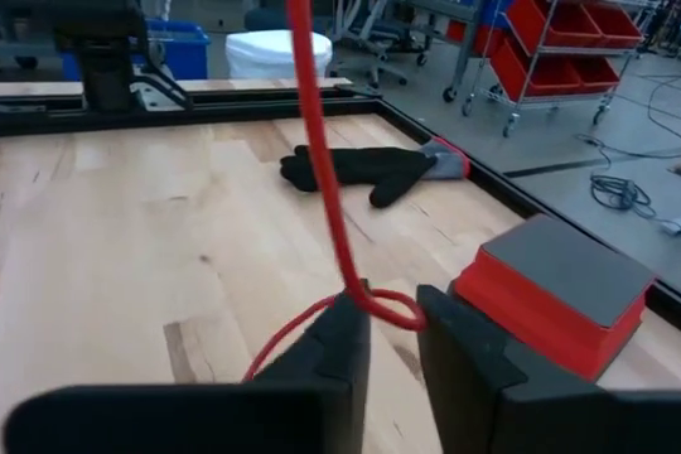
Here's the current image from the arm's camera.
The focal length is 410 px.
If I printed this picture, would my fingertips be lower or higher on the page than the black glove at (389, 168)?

lower

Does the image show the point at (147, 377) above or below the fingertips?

below

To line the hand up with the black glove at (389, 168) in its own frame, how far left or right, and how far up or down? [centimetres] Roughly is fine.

right by 3 centimetres, then down by 4 centimetres

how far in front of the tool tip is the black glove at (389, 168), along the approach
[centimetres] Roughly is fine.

36 centimetres

